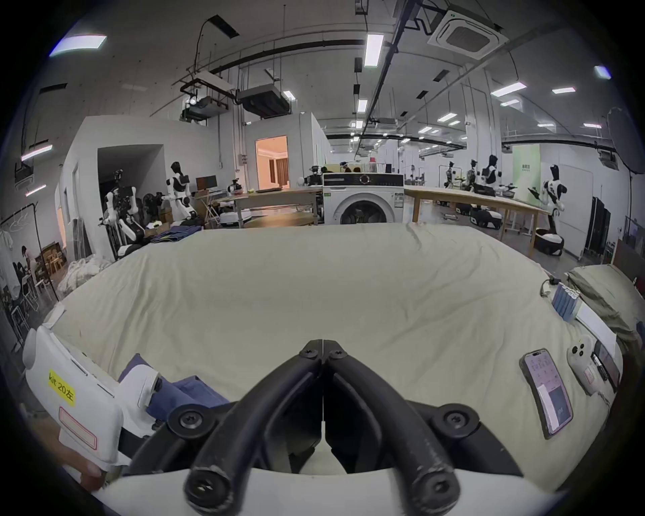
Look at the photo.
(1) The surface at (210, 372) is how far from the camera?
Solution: ~8.6 inches.
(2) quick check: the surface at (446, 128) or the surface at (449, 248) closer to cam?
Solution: The surface at (449, 248).
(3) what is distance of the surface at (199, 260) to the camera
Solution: ~23.7 inches.
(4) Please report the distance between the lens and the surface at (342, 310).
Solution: ~13.7 inches.
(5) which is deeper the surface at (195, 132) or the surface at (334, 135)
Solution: The surface at (334, 135).
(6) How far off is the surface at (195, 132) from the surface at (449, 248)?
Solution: ~262.1 inches.
